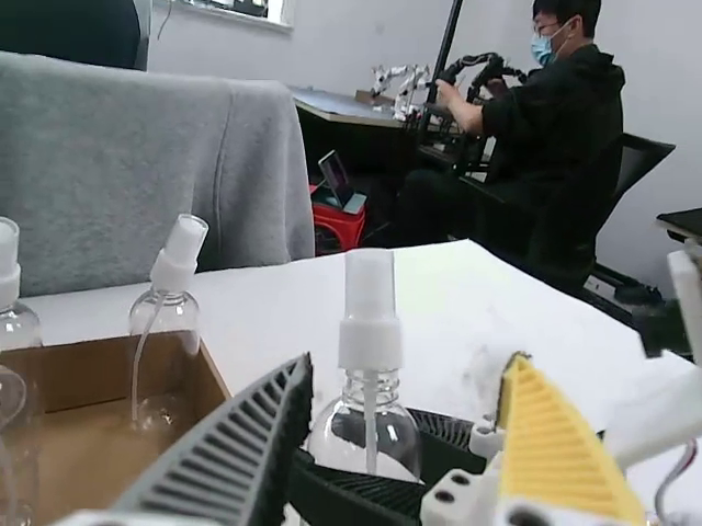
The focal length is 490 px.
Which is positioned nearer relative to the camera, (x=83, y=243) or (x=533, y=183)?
(x=83, y=243)

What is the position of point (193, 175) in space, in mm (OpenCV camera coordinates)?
(-160, -88, 497)

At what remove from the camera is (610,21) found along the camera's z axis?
7.042 ft

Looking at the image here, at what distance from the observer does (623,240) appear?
2.168m

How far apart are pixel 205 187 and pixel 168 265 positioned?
25.3 centimetres

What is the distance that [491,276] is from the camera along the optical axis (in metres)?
0.674

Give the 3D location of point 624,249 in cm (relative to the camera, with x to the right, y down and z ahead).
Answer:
(118.2, -6.1, 216.6)

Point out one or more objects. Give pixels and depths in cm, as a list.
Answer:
- cardboard box [78, 377]: 33.2 cm
- grey cloth-covered chair [132, 164]: 45.1 cm

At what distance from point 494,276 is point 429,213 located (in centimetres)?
99.7

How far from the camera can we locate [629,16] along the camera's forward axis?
208.2 cm

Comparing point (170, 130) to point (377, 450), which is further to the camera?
point (170, 130)

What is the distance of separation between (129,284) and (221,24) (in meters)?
1.925

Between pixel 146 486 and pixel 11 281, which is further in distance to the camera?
pixel 11 281

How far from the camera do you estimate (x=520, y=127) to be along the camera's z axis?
1.379 meters

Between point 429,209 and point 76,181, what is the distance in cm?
132.7

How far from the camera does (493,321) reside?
55.8 cm

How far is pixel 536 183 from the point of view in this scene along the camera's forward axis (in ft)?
4.636

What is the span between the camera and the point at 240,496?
0.080 meters
